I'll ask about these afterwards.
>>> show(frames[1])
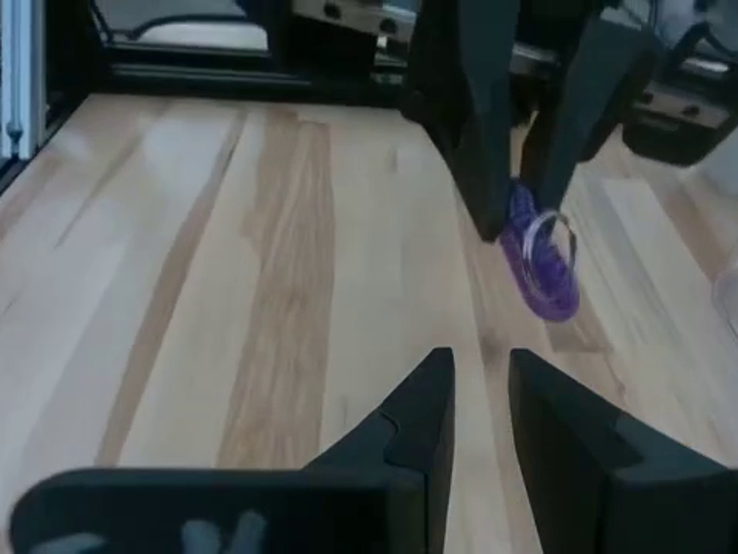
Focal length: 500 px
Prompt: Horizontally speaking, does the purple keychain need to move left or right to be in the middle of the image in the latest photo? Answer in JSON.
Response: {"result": "left"}

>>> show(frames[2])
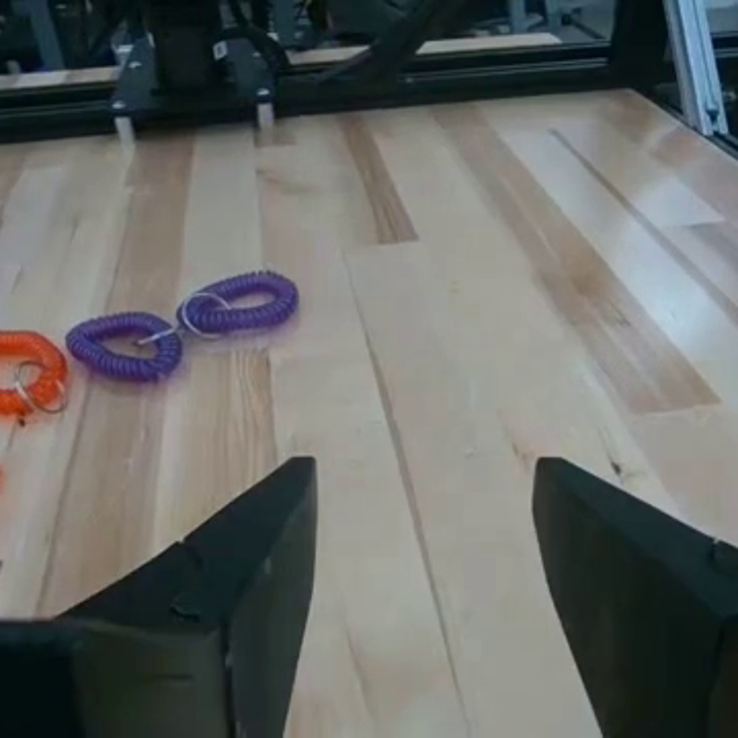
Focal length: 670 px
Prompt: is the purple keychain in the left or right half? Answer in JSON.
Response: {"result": "left"}

